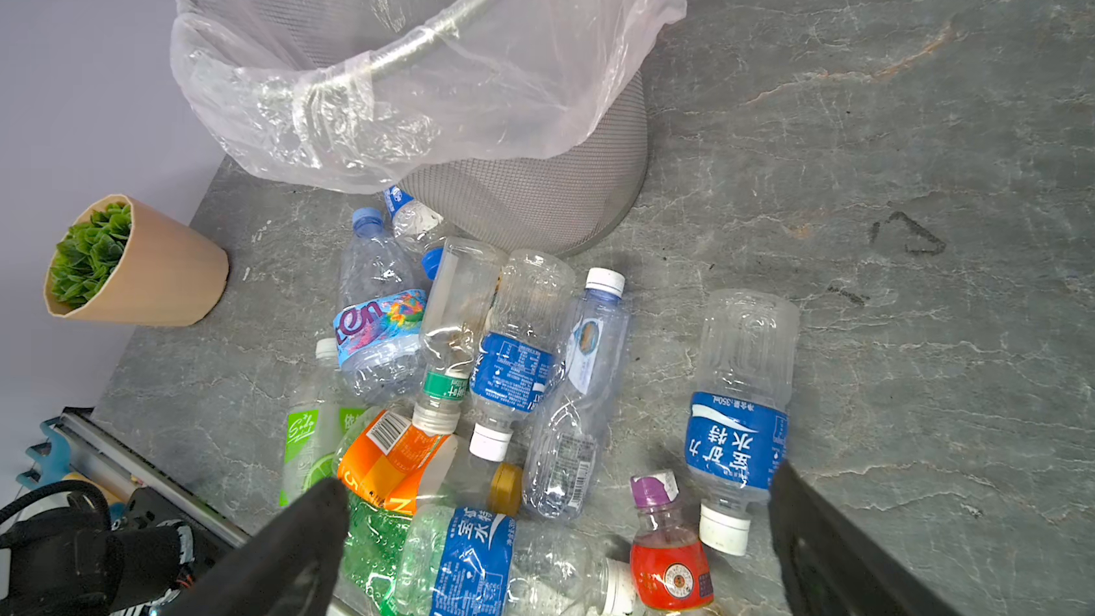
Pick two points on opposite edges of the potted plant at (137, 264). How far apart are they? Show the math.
Real span ≈ 12.9 cm
Opposite edges: (133, 323), (142, 203)
Span in the image = √((142 − 133)² + (323 − 203)²) = 120 px
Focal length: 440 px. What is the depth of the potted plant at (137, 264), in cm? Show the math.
Distance from the camera = focal length × real span ÷ span in the image = 440 × 12.9 ÷ 120 = 47.3 cm
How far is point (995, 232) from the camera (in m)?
0.328
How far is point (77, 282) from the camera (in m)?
0.487
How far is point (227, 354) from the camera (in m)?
0.538
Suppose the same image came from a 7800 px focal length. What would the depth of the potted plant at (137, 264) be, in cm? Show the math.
Distance from the camera = focal length × real span ÷ span in the image = 7800 × 12.9 ÷ 120 = 838.5 cm
